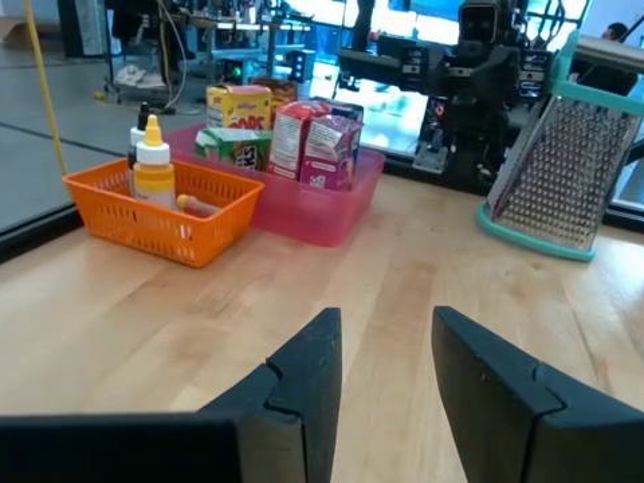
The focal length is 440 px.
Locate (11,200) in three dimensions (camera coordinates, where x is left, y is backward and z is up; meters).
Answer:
(1.494, -2.155, 0.197)

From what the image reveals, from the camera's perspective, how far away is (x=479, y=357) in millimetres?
75

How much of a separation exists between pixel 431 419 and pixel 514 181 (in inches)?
14.39

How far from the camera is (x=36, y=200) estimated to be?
7.193ft

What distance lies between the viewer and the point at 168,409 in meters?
0.262

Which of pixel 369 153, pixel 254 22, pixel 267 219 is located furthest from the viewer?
pixel 254 22

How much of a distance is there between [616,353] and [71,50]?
215.26 inches

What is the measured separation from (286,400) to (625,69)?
609mm

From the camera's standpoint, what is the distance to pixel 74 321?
31.9 centimetres

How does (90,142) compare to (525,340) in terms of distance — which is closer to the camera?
(525,340)

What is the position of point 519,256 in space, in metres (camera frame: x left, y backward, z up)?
(-0.232, -0.497, -0.018)

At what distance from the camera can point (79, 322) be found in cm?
31.8

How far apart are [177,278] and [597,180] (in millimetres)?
488

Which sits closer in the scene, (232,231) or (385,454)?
(385,454)

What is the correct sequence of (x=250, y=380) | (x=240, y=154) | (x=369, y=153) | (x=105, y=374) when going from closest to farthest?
(x=250, y=380) < (x=105, y=374) < (x=240, y=154) < (x=369, y=153)

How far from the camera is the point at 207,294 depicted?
14.36 inches

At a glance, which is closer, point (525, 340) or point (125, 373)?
point (125, 373)

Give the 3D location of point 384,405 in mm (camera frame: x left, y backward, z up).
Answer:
(-41, -282, -108)

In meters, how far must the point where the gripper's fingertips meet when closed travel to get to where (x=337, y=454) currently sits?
0.172

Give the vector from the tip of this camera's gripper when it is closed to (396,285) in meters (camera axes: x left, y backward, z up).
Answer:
(-0.056, -0.303, -0.021)

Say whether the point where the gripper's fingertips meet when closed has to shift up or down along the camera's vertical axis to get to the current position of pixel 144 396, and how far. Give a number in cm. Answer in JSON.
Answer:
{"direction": "down", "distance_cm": 7.4}

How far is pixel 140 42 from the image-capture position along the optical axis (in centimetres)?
389.0

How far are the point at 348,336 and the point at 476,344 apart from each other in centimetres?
26.5

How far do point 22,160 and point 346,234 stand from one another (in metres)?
2.801

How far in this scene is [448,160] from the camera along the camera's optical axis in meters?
0.701

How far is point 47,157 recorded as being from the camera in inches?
106.35

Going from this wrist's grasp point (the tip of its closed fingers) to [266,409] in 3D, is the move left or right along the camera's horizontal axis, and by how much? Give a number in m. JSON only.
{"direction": "left", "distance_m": 0.023}
